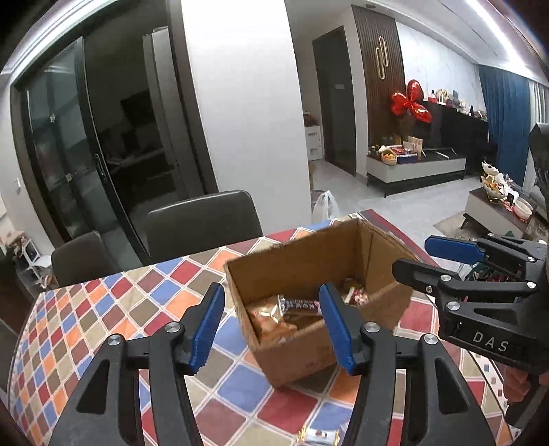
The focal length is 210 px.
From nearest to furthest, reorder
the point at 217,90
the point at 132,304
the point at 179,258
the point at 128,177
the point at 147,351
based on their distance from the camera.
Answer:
the point at 147,351 → the point at 132,304 → the point at 179,258 → the point at 217,90 → the point at 128,177

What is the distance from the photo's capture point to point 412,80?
162.7 centimetres

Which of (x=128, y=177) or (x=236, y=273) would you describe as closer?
(x=236, y=273)

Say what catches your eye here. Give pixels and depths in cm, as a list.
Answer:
- grey wrapped snack bar (299, 304): 32.1 cm
- open cardboard box (302, 261): 33.0 cm

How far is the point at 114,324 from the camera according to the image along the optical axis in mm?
372

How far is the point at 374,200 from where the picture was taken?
2077 mm

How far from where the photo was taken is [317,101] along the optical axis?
2.866m

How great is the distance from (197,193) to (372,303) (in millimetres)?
1385

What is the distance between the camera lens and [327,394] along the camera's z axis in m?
0.236

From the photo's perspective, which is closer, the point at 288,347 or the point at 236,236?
the point at 288,347

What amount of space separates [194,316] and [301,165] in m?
1.333

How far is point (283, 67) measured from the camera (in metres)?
0.933

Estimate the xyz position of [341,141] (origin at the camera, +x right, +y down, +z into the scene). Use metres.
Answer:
(1.026, -1.359, 2.807)

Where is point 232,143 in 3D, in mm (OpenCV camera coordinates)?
(-228, -515, 1125)

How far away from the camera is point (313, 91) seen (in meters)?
2.860

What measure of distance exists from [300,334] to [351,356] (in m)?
0.124

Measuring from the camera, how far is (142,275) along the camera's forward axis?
1.678 feet

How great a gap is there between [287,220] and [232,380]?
1.296 m
